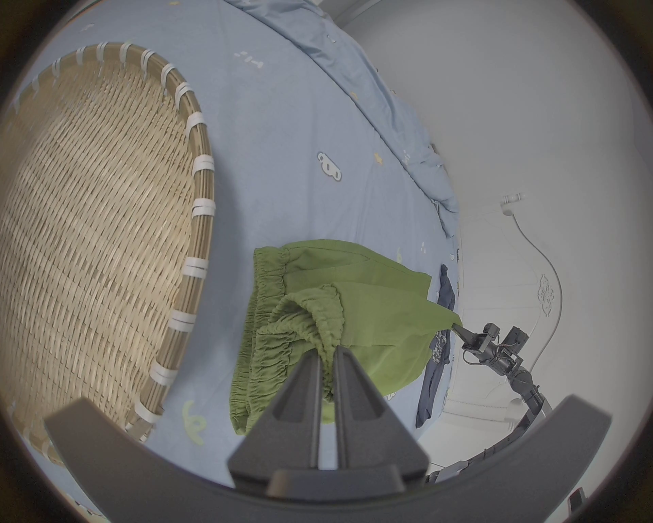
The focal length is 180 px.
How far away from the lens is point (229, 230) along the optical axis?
14.8cm

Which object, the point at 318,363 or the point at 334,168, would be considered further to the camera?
the point at 334,168

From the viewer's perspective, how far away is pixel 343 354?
0.080m

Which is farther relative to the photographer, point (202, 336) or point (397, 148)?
point (397, 148)

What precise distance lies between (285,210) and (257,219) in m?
0.037

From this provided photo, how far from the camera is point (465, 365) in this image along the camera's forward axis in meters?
0.721

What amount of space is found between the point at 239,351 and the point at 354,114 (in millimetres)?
481

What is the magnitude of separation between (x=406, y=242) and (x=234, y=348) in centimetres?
41.7

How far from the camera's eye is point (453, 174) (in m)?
1.368

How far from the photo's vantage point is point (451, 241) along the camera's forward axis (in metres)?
0.895

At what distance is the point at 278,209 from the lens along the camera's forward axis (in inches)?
7.27

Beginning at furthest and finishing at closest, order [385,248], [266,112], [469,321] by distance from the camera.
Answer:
1. [469,321]
2. [385,248]
3. [266,112]

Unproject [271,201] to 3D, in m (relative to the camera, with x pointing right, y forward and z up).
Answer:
(-0.060, 0.180, 0.065)

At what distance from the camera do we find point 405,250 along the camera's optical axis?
1.322ft

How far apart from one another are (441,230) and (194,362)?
3.146ft

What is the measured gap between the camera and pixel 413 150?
1.543 ft

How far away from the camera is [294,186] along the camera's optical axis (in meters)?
0.202

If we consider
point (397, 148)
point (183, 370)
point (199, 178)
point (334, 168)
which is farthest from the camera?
point (397, 148)

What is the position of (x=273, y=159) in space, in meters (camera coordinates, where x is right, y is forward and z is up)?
(-0.062, 0.185, 0.120)

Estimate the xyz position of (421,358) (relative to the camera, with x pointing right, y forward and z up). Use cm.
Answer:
(23.7, 37.1, -24.1)

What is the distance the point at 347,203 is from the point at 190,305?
0.249m

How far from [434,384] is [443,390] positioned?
283mm
